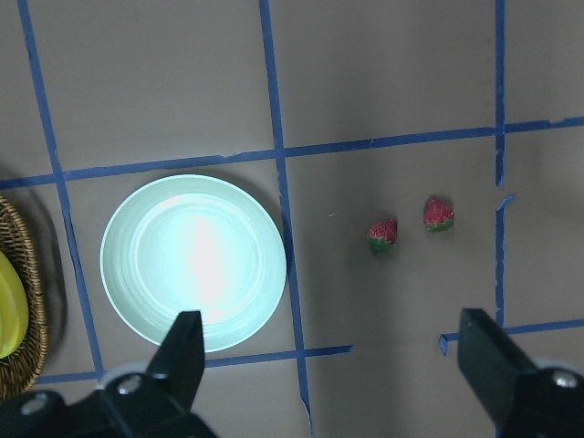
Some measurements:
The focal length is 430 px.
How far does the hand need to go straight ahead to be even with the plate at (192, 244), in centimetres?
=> 30.0 centimetres
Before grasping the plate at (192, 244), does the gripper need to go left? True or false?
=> true
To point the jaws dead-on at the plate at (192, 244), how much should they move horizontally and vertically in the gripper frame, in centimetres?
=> 13.5 centimetres to the left; 5.3 centimetres down
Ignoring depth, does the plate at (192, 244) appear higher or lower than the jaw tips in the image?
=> higher
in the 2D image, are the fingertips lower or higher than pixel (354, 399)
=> higher
